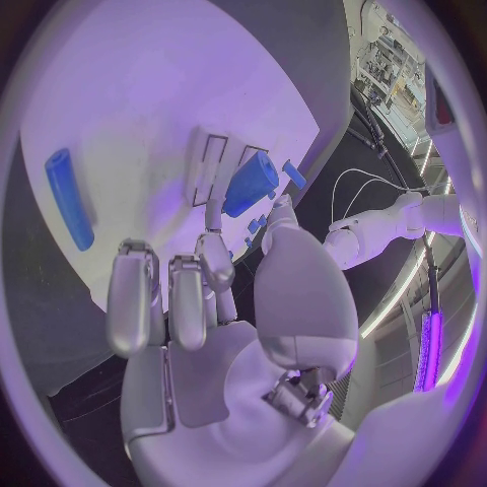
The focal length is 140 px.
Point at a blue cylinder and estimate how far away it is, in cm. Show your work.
Pixel: (251, 183)
Endpoints: (236, 173), (261, 198)
Size in the image = √((261 - 236)² + (198 - 173)²) = 35 px
Actual size ≈ 3.0 cm
Depth = focal length · actual size / size in the image = 140 · 3.0 / 35 = 12.0 cm
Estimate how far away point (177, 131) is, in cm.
7.4
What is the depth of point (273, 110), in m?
0.116
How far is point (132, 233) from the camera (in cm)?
9.7
